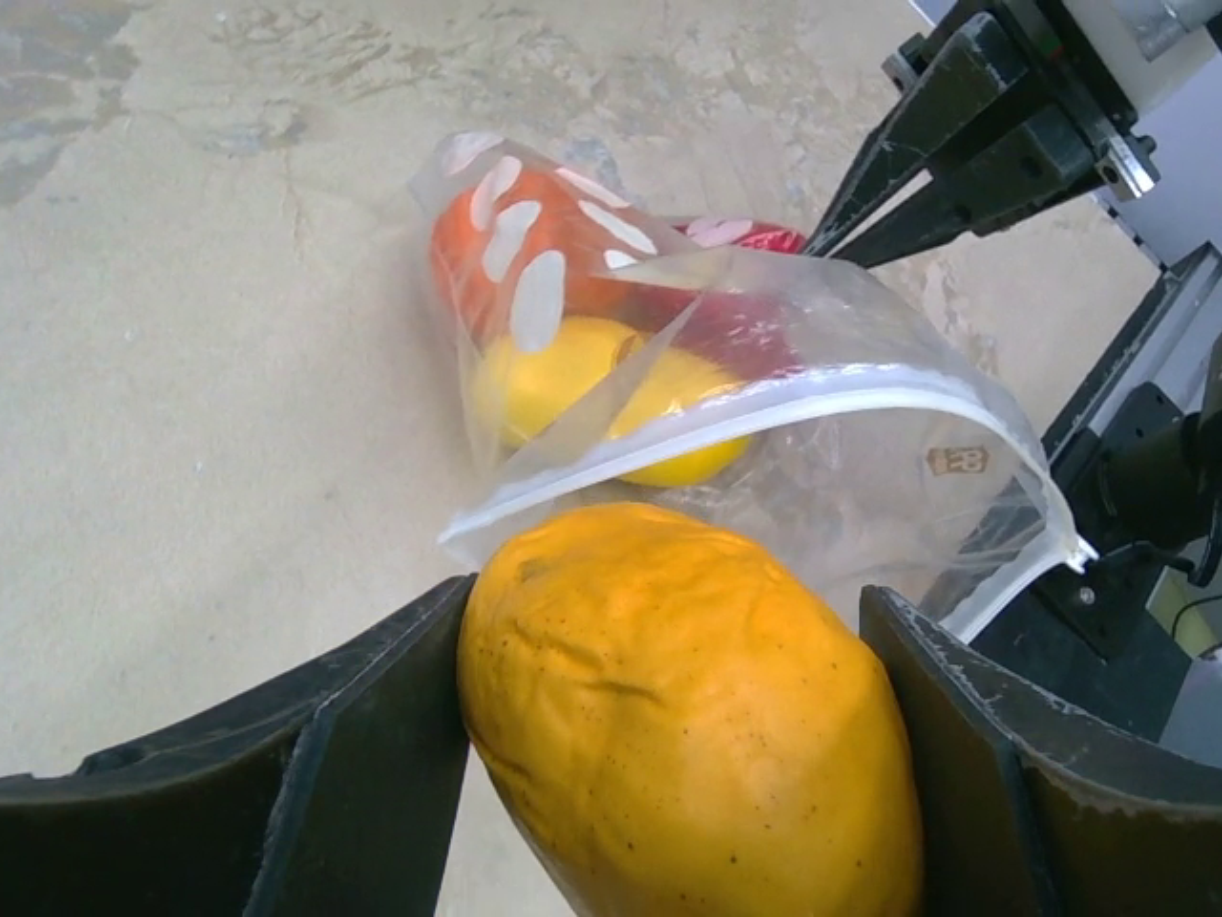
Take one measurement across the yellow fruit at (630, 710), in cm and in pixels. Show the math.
Actual size ≈ 5.8 cm
Endpoints: (463, 710), (898, 710)
Size in pixels = 898 − 463 = 435 px
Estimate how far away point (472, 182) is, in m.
0.298
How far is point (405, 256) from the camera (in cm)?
36.1
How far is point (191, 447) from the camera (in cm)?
29.4
